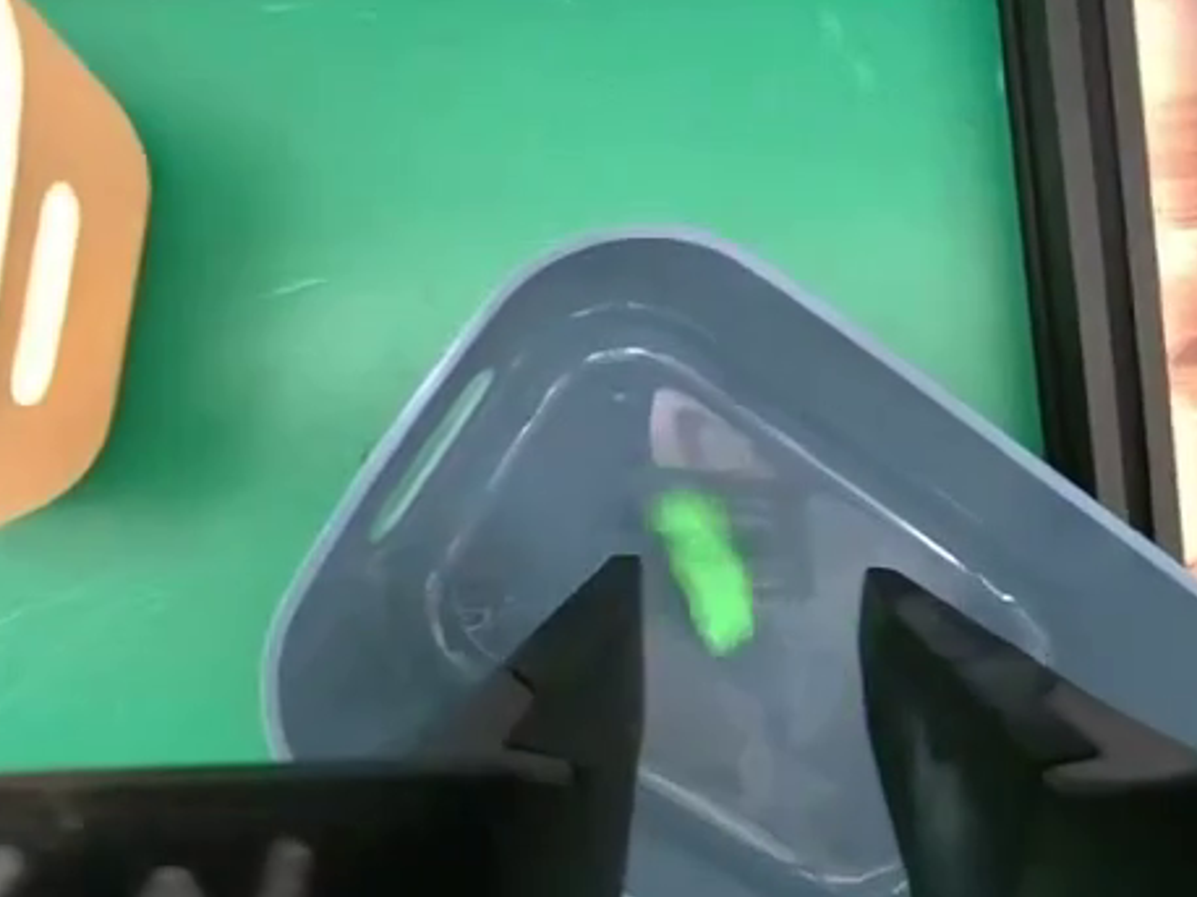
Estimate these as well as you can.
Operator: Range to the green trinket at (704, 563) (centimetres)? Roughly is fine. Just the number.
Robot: 18
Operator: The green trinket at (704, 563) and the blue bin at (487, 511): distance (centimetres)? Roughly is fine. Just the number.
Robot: 5
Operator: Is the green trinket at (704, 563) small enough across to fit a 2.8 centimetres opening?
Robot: yes
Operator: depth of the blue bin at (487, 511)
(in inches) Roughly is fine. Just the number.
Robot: 7
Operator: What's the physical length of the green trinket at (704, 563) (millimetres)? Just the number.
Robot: 38
